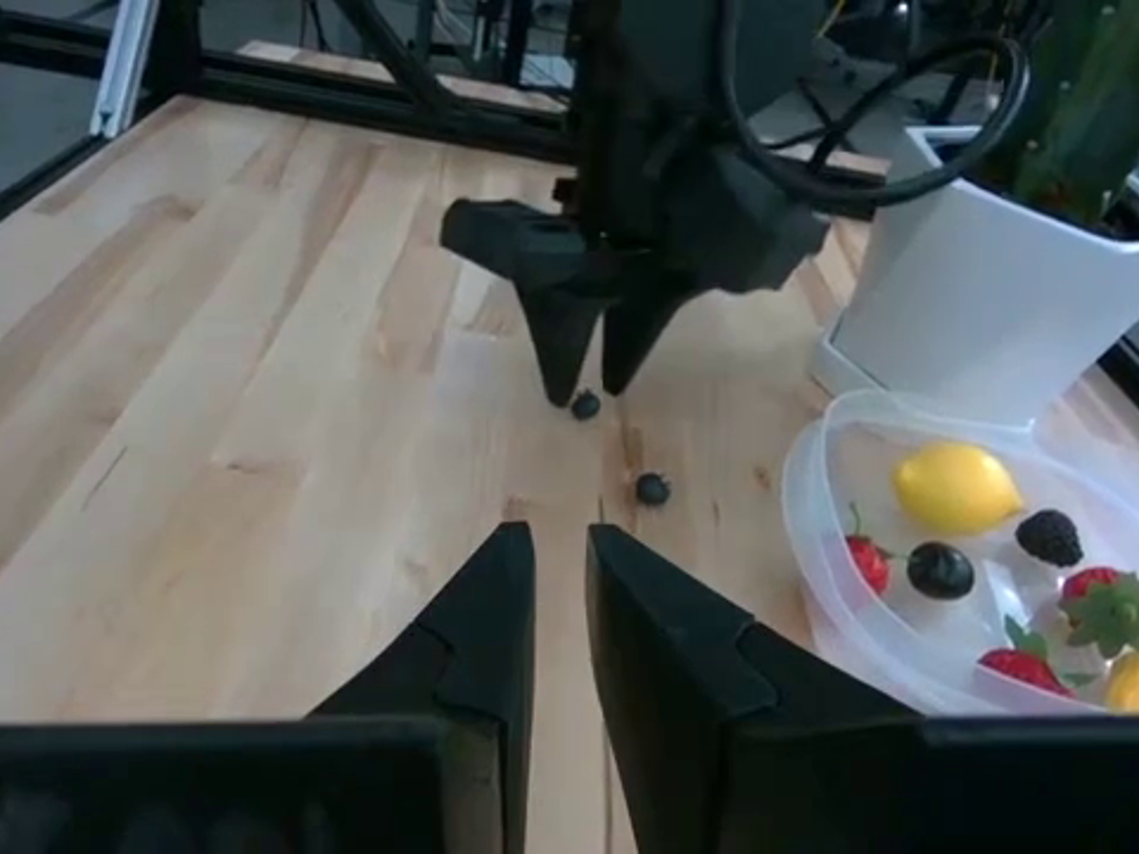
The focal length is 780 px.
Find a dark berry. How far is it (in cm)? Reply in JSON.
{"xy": [653, 487], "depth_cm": 36.2}
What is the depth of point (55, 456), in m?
0.324
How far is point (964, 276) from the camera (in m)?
0.368
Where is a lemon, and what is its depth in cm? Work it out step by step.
Location: (952, 482)
Edges: (928, 443), (982, 533)
Span in the image = √((982 − 928)² + (533 − 443)²) = 105 px
True span ≈ 4.7 cm
Depth = focal length × true span / span in the image = 780 × 4.7 / 105 = 34.9 cm
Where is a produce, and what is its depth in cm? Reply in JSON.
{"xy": [1047, 542], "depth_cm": 35.6}
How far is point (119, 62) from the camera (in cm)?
57.9
